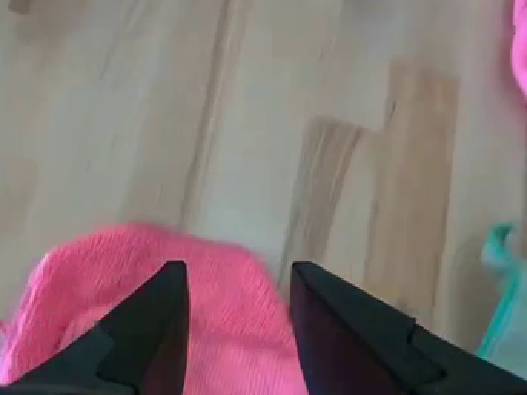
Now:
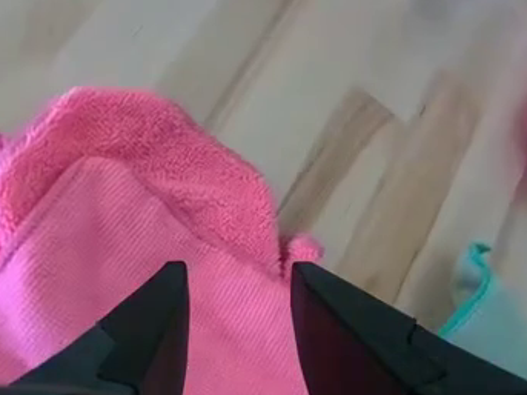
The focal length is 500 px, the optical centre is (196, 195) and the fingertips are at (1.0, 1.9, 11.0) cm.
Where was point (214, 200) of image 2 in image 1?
[211, 298]
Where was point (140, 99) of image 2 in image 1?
[108, 236]
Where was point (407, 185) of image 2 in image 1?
[404, 192]
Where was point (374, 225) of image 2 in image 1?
[383, 248]
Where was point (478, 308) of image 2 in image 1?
[518, 298]
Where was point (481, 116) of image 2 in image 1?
[458, 83]
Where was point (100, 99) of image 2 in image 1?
[72, 253]
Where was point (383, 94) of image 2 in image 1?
[345, 113]
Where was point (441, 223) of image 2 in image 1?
[454, 217]
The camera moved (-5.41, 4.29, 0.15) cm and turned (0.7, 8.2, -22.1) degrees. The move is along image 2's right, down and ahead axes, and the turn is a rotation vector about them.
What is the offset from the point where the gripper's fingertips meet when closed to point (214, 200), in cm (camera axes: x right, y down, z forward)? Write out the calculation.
Match in image 1: (211, 298)
Lens distortion: small
With the camera's turn undone = (211, 298) rotated by (-0.7, -8.2, 22.1) degrees = (99, 290)
Parallax in x = 99 − 214 = -115 px
Pixels from centre = 99 − 196 = -97 px
Depth = (focal length × move right − pixels from centre × move ahead) / parallax = (500 × (-5.41) − (-97) × 0.15) / (-115) = (-2705 − (-14.55)) / (-115) = -2690.45 / (-115) = 23.4 cm
Right of the camera = (x − centre x) × depth / focal length = (214 − 196) × 23.4 / 500 = 0.8 cm
Down from the camera = (y − centre y) × depth / focal length = (200 − 195) × 23.4 / 500 = 0.2 cm
From the fingertips = (right, down, depth) − fingertips = (0.8, 0.2, 23.4) − (1.0, 1.9, 11.0) = (-0.2, -1.7, 12.4) cm
Between the fingers? no
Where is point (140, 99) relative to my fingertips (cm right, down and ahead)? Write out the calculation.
Match in image 1: (108, 236)
Lens distortion: small
With the camera's turn undone = (108, 236) rotated by (-0.7, -8.2, 22.1) degrees = (23, 192)
Parallax in x = 23 − 140 = -117 px
Pixels from centre = 23 − 196 = -173 px
Depth = (focal length × move right − pixels from centre × move ahead) / parallax = (500 × (-5.41) − (-173) × 0.15) / (-117) = (-2705 − (-25.95)) / (-117) = -2679.05 / (-117) = 22.9 cm
Right of the camera = (x − centre x) × depth / focal length = (140 − 196) × 22.9 / 500 = -2.6 cm
Down from the camera = (y − centre y) × depth / focal length = (99 − 195) × 22.9 / 500 = -4.4 cm
From the fingertips = (right, down, depth) − fingertips = (-2.6, -4.4, 22.9) − (1.0, 1.9, 11.0) = (-3.6, -6.3, 11.9) cm
Between the fingers? no
